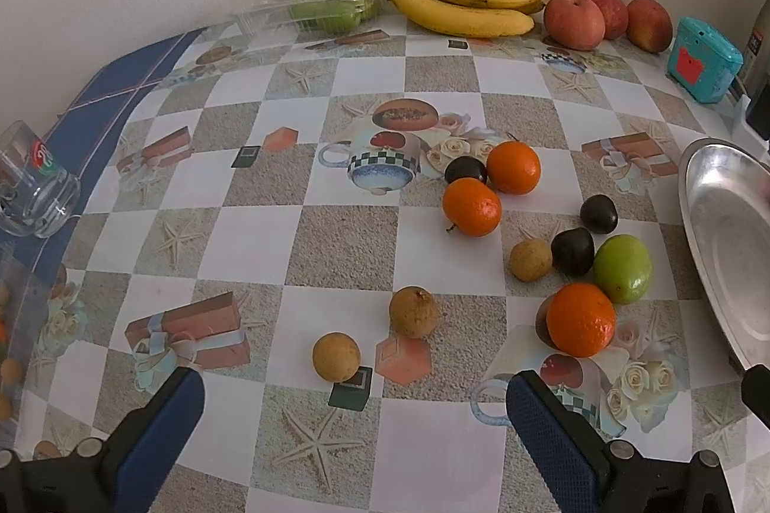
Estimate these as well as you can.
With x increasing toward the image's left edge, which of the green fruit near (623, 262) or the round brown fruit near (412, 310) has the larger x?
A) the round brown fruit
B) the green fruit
A
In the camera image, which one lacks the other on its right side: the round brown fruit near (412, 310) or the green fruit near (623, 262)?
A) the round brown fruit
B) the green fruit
B
